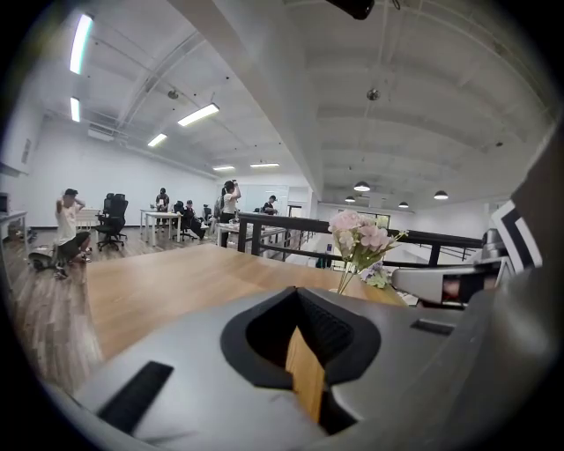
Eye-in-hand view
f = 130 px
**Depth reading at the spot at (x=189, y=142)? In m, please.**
3.85 metres

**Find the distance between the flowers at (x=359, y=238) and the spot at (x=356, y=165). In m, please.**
5.71 metres

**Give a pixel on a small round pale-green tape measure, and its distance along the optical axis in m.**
Not in the image

